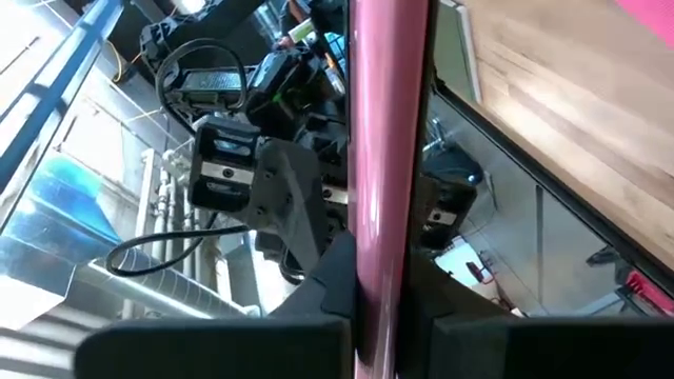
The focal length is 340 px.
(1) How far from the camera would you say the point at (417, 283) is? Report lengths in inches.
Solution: About 2.9 inches
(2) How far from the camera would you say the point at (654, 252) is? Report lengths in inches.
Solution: About 15.7 inches
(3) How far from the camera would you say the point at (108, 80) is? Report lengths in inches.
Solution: About 121.5 inches
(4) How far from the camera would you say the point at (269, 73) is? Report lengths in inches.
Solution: About 11.8 inches
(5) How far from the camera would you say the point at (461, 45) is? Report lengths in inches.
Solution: About 21.0 inches
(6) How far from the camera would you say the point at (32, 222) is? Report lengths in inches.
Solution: About 57.2 inches
